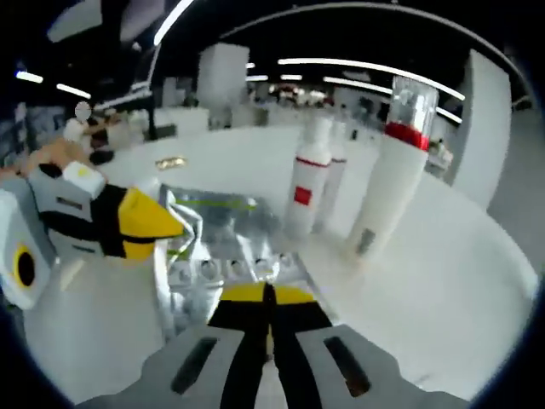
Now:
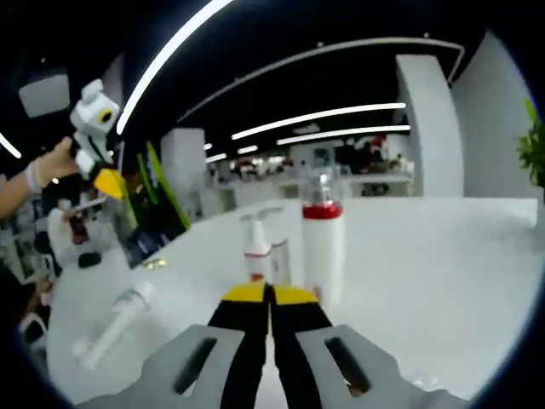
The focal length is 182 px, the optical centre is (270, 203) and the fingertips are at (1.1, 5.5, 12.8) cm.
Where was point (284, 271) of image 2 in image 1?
[329, 202]
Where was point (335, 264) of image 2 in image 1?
[399, 209]
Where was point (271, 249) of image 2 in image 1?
[330, 162]
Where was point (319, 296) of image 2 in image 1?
[368, 242]
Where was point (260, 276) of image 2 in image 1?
[308, 193]
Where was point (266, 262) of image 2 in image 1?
[321, 178]
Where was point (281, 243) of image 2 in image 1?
[341, 160]
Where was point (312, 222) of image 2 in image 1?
[396, 143]
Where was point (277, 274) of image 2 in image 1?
[323, 201]
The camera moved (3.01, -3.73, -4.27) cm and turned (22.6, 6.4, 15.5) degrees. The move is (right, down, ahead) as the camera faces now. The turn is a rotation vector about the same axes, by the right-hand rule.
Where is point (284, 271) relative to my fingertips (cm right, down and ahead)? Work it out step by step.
In image 1: (329, 202)
Lens distortion: small
Without the rotation = (329, 202) rotated by (-22.6, -6.4, -15.5) degrees = (318, 261)
Shift in x = 318 - 284 = 34 px
Pixels from centre = 318 - 270 = 48 px
Depth = (focal length * move right - pixels from centre * move ahead) / shift = (182 * 3.01 - 48 * (-4.27)) / 34 = (547.82 - (-204.96)) / 34 = 752.78 / 34 = 22.1 cm
Right of the camera ≈ 1.9 cm
Down from the camera ≈ 8.7 cm
From the fingertips = (right, down, depth) - fingertips = (1.9, 8.7, 22.1) - (1.1, 5.5, 12.8) = (0.8, 3.2, 9.3) cm
Would the fingertips close on that exact spot? no
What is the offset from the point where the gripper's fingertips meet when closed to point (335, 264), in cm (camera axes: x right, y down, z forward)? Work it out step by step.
In image 1: (399, 209)
Lens distortion: too large to triangulate
Depth by eye ≈ 16.8 cm
Right of the camera ≈ 6.6 cm
Down from the camera ≈ 6.1 cm
From the fingertips = (right, down, depth) - fingertips = (6.6, 6.1, 16.8) - (1.1, 5.5, 12.8) = (5.5, 0.6, 4.0) cm
Would the fingertips close on that exact spot? no
